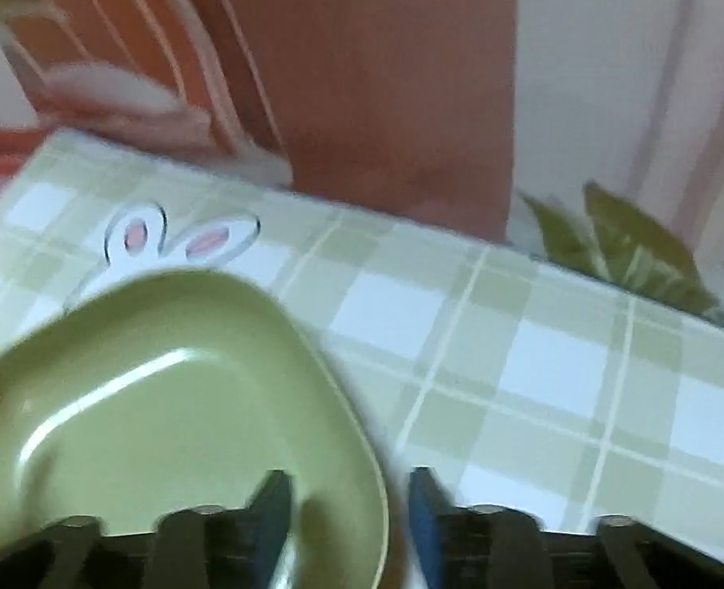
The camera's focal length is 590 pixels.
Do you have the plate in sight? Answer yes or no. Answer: yes
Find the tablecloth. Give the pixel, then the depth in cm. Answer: (577,384), 20.6 centimetres
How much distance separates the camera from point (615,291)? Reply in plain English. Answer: That's 23.6 centimetres.
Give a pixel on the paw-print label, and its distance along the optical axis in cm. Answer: I can't answer that: there isn't a paw-print label in the photo.
